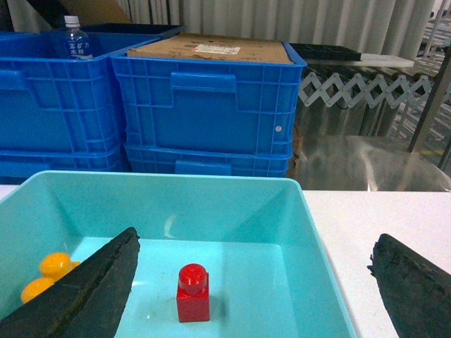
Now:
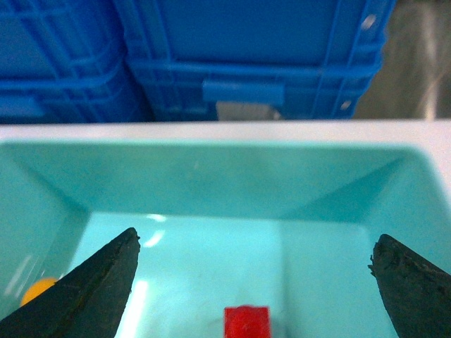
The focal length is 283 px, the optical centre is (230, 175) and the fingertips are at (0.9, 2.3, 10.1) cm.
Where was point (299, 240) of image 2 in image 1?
[235, 252]
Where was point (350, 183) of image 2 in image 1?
[263, 207]
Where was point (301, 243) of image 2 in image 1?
[236, 254]
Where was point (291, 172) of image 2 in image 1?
[227, 198]
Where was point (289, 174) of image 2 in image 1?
[225, 200]
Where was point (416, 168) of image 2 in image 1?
[295, 193]
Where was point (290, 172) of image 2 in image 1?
[226, 198]
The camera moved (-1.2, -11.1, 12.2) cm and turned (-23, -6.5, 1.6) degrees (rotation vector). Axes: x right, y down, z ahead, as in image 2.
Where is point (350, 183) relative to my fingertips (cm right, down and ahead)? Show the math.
Match in image 1: (263, 207)
Lens distortion: small
Without the rotation = (263, 207) rotated by (23, 6.5, -1.6) degrees = (298, 89)
Parallax in y = 89 - 183 = -94 px
Pixels from centre = 89 - 175 = -86 px
Depth = (focal length * move down - pixels from centre * move ahead) / parallax = (283 * (-11.1) - (-86) * 12.2) / (-94) = (-3141.3 - (-1049.2)) / (-94) = -2092.1 / (-94) = 22.3 cm
Right of the camera = (x - centre x) * depth / focal length = (350 - 230) * 22.3 / 283 = 9.5 cm
Down from the camera = (y - centre y) * depth / focal length = (183 - 175) * 22.3 / 283 = 0.6 cm
Offset = (right, down, depth) - fingertips = (9.5, 0.6, 22.3) - (0.9, 2.3, 10.1) = (8.6, -1.7, 12.2) cm
Between the fingers? no
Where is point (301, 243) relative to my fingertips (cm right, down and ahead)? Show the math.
Match in image 1: (236, 254)
Lens distortion: small
Without the rotation = (236, 254) rotated by (23, 6.5, -1.6) degrees = (269, 138)
Parallax in y = 138 - 243 = -105 px
Pixels from centre = 138 - 175 = -37 px
Depth = (focal length * move down - pixels from centre * move ahead) / parallax = (283 * (-11.1) - (-37) * 12.2) / (-105) = (-3141.3 - (-451.4)) / (-105) = -2689.9 / (-105) = 25.6 cm
Right of the camera = (x - centre x) * depth / focal length = (301 - 230) * 25.6 / 283 = 6.4 cm
Down from the camera = (y - centre y) * depth / focal length = (243 - 175) * 25.6 / 283 = 6.2 cm
Offset = (right, down, depth) - fingertips = (6.4, 6.2, 25.6) - (0.9, 2.3, 10.1) = (5.5, 3.9, 15.5) cm
Between the fingers? no
